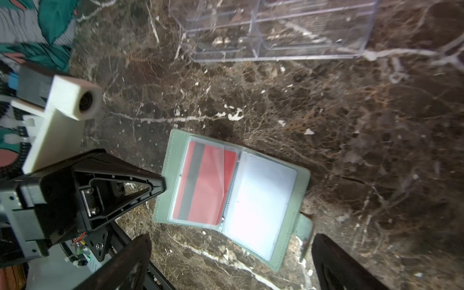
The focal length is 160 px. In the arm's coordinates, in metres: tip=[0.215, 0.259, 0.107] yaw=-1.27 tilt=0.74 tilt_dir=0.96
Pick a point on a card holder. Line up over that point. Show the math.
Card holder: pixel (266, 200)
Spot straight below the gripper: (269, 208)
Error right in the picture ≈ -0.003 m
Error up in the picture ≈ 0.008 m
Picture right, in the arm's axes = (cos(yaw), sin(yaw)) = (cos(-1.27), sin(-1.27)) = (0.296, -0.955)
Picture up, in the arm's axes = (-sin(yaw), cos(yaw)) = (0.955, 0.296)
Move = error right × picture right + error up × picture up = -0.003 × (0.296, -0.955) + 0.008 × (0.955, 0.296) = (0.007, 0.005) m
Target = tip + move = (0.215, 0.259) + (0.007, 0.005) = (0.222, 0.264) m
Length of the move = √(0.007² + 0.005²) = 0.009 m
Lined up before moving (within 0.02 m)? 0.009 < 0.02, so yes
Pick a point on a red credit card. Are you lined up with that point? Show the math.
Red credit card: pixel (203, 183)
Spot straight below the gripper: (269, 208)
Error right in the picture ≈ -0.068 m
Error up in the picture ≈ 0.024 m
Picture right, in the arm's axes = (cos(yaw), sin(yaw)) = (cos(-1.27), sin(-1.27)) = (0.296, -0.955)
Picture up, in the arm's axes = (-sin(yaw), cos(yaw)) = (0.955, 0.296)
Move = error right × picture right + error up × picture up = -0.068 × (0.296, -0.955) + 0.024 × (0.955, 0.296) = (0.003, 0.072) m
Target = tip + move = (0.215, 0.259) + (0.003, 0.072) = (0.218, 0.331) m
Length of the move = √(0.003² + 0.072²) = 0.072 m
Lined up (within 0.02 m)? 0.072 ≥ 0.02, so no
